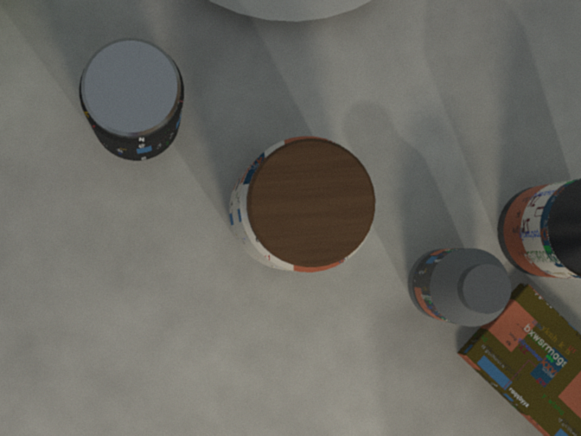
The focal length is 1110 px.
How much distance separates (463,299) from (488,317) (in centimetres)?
3.3

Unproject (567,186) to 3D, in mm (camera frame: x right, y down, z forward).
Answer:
(170, -19, 686)

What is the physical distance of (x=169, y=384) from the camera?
29.75 inches

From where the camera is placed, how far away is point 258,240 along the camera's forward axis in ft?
2.131

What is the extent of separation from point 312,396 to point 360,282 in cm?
8.5

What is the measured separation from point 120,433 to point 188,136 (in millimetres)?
208

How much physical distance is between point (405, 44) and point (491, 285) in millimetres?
200

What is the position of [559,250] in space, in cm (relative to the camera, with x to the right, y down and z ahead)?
(16.2, 2.0, 67.2)

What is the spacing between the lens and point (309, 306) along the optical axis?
769 millimetres

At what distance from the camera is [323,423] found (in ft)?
2.517

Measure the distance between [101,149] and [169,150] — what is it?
46 mm

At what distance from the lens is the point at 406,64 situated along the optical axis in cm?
78.2

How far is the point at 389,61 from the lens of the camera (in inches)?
30.74

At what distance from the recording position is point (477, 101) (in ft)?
2.583

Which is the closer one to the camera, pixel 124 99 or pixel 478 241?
pixel 124 99

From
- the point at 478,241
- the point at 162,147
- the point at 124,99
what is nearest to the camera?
the point at 124,99

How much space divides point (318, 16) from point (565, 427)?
0.330 metres

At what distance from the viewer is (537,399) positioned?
765 mm

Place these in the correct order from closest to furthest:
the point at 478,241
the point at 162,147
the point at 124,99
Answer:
the point at 124,99 → the point at 162,147 → the point at 478,241

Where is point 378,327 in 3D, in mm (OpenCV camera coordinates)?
(61, 76, 774)

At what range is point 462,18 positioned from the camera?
2.585ft

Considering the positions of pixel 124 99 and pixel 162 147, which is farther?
pixel 162 147

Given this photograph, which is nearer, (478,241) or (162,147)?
(162,147)
